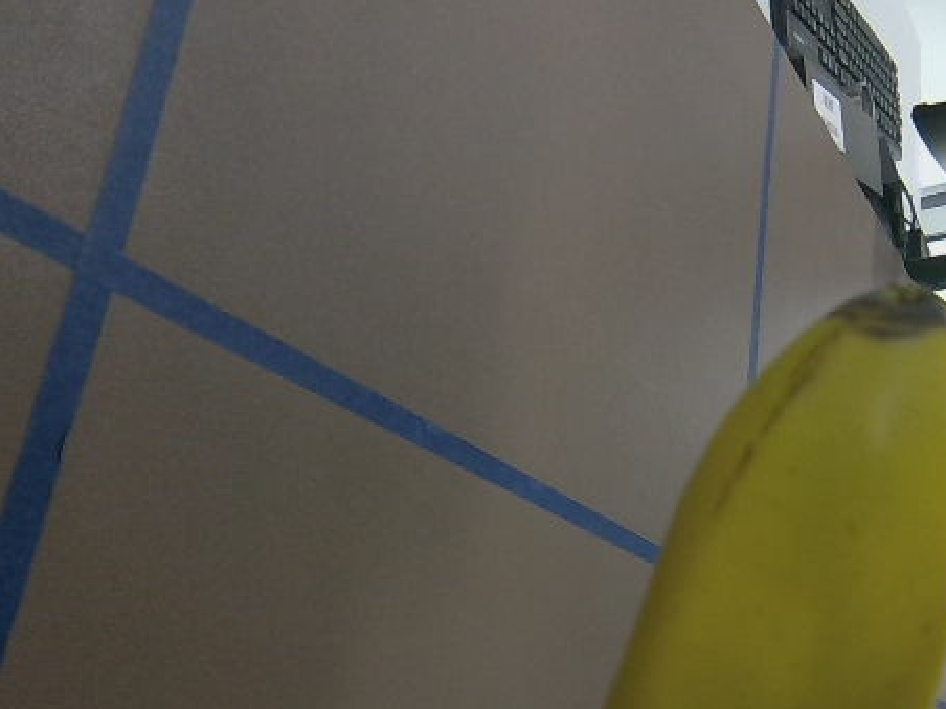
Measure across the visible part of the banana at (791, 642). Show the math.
Real size: about 3.5 cm
Edge pixels: (645, 601), (935, 683)
Apparent size = sqrt((935 - 645)^2 + (683 - 601)^2) = 301 px
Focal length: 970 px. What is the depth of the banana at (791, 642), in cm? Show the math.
Depth = focal length * real size / apparent size = 970 * 3.5 / 301 = 11.3 cm
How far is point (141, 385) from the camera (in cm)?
25.0
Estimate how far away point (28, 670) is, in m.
0.221
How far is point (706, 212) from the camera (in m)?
0.558
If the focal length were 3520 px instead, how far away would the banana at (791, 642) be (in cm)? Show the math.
Depth = focal length * real size / apparent size = 3520 * 3.5 / 301 = 40.9 cm
